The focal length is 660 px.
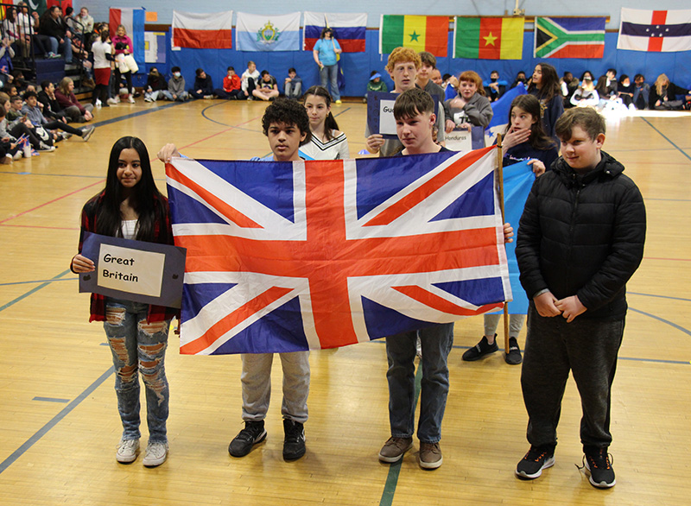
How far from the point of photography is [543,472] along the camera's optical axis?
306cm

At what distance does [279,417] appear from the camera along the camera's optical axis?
3.53 metres

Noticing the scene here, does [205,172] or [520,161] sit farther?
[520,161]

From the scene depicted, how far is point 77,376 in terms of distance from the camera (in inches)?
154

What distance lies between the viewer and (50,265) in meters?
5.79

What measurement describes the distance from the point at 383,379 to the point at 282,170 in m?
1.58

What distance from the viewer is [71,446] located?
126 inches

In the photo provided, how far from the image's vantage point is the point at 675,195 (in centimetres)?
855

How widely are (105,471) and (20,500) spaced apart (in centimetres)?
36

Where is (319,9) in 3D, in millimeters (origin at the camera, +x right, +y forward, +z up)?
(-783, 19625, 7230)

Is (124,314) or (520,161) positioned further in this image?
(520,161)

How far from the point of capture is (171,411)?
11.7ft

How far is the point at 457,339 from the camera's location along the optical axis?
15.0 ft

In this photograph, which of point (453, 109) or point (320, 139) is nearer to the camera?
point (320, 139)

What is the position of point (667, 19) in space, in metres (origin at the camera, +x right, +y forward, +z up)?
(8.98, 18.42, 6.52)

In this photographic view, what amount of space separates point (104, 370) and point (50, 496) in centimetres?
121

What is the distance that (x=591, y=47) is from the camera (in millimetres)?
18766

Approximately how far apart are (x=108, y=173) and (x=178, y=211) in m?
0.34

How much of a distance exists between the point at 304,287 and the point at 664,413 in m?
2.10

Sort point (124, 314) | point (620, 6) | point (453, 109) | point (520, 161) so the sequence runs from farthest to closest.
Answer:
point (620, 6), point (453, 109), point (520, 161), point (124, 314)

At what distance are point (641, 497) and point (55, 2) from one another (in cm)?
2041

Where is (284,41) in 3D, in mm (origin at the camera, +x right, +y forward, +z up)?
(-1829, 19828, 6371)

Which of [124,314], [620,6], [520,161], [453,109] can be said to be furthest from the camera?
[620,6]
